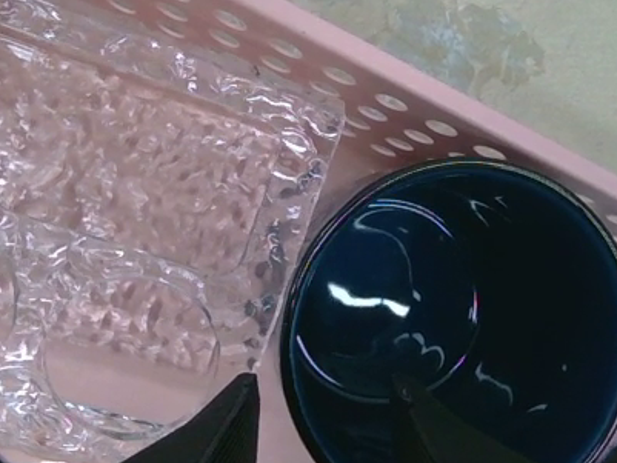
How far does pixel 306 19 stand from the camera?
0.492 ft

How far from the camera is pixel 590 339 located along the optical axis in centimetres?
17.3

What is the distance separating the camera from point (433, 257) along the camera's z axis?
8.73 inches

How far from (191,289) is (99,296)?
0.030 meters

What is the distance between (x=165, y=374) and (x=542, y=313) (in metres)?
0.123

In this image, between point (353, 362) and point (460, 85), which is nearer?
point (353, 362)

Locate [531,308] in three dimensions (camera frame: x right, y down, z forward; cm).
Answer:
(6.6, 2.3, 19.5)

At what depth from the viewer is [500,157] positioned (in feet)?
0.566

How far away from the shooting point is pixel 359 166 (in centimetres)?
23.7

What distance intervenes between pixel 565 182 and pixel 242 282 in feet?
0.363

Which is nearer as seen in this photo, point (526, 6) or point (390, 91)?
point (390, 91)

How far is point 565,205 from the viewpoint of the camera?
0.161 metres

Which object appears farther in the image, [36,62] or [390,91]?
[36,62]

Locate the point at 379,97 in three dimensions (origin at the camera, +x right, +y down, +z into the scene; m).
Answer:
(0.018, -0.034, 0.169)

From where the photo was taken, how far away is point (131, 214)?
0.222 meters

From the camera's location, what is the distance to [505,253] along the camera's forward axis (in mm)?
199

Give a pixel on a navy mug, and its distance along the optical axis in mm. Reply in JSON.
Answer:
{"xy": [486, 329], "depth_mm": 218}

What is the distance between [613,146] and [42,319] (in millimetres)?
220
